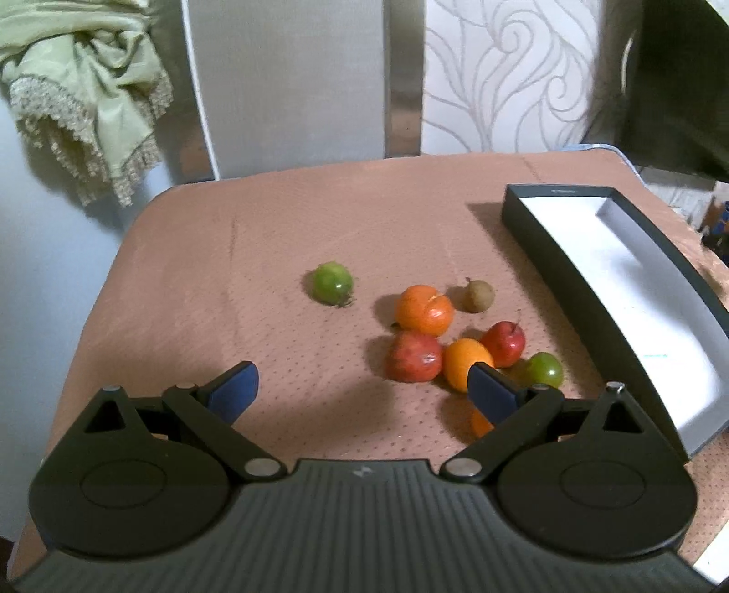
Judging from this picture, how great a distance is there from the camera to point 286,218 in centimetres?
35.4

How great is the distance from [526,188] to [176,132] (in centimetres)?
48.8

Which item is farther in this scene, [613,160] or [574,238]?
[613,160]

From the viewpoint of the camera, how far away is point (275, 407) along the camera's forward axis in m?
0.201

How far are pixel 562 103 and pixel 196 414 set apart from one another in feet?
2.541

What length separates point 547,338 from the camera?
0.764 ft

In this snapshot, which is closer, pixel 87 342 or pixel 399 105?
pixel 87 342

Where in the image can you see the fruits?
(466, 362)

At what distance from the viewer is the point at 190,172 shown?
18.90 inches

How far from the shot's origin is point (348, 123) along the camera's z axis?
48.3 cm

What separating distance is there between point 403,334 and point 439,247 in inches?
5.24

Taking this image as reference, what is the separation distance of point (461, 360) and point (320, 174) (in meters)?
0.325

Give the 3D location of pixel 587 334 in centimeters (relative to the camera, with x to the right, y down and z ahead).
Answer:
(17.3, 3.7, 22.2)

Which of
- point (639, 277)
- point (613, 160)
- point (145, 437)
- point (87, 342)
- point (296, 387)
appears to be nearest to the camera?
point (145, 437)

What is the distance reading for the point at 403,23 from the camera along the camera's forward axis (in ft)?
1.235

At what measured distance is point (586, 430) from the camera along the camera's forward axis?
0.209 feet

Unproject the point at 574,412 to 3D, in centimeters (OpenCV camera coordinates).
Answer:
(5.8, 3.4, 7.7)

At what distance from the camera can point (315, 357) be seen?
0.751ft
